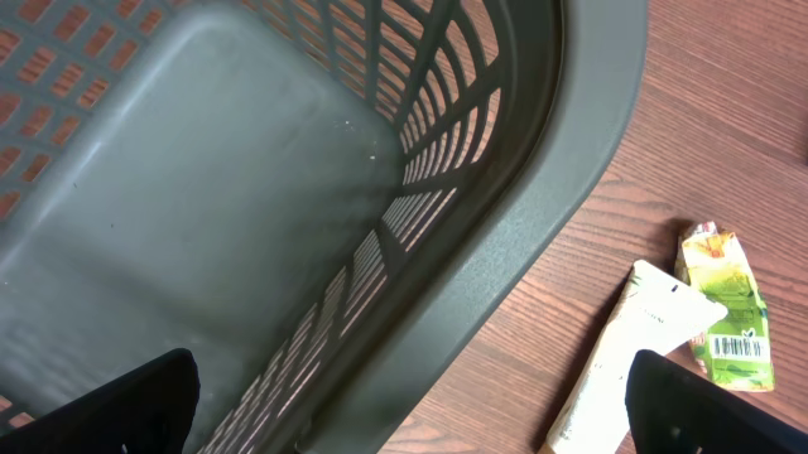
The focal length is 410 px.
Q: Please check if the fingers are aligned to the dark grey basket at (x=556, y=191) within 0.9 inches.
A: Nope
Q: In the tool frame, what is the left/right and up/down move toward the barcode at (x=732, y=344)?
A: To line the gripper up with the barcode at (x=732, y=344) in its own frame, it should move 27.8 centimeters to the right and 16.9 centimeters down.
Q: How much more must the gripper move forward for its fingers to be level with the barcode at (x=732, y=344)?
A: 19.6 centimeters.
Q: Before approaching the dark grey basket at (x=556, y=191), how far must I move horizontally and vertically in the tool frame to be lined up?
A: It's 3.4 centimeters to the right and 4.0 centimeters up in the gripper's frame.
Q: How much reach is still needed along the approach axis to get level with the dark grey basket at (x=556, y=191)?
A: About 1.3 centimeters, forward only.
